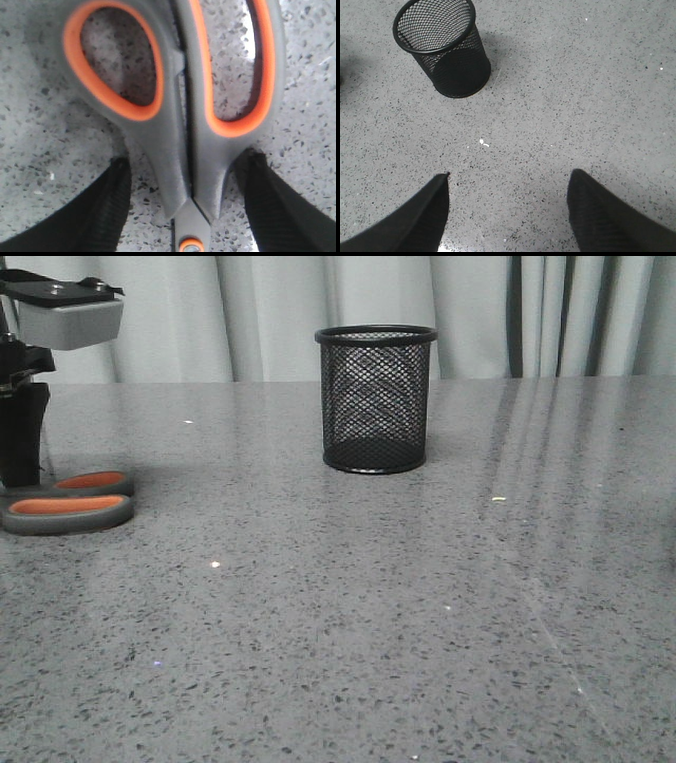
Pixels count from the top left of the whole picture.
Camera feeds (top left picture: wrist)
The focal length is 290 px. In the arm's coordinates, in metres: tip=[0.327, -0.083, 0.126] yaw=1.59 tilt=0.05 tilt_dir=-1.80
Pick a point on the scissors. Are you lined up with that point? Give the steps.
Scissors: at (177, 86)
Spot straight below the gripper: (189, 180)
Error right in the image ≈ -0.006 m
Error up in the image ≈ 0.038 m
Image right, in the arm's axes = (cos(yaw), sin(yaw)) = (cos(1.59), sin(1.59)) = (-0.019, 1.000)
Image up, in the arm's axes = (-sin(yaw), cos(yaw)) = (-1.000, -0.019)
Move = error right × image right + error up × image up = -0.006 × (-0.019, 1.000) + 0.038 × (-1.000, -0.019) = (-0.038, -0.007) m
New position = tip + move = (0.327, -0.083) + (-0.038, -0.007) = (0.289, -0.090) m
Length of the move = √((-0.038)² + (-0.007)²) = 0.039 m
Lined up (within 0.02 m)? 0.039 ≥ 0.02, so no
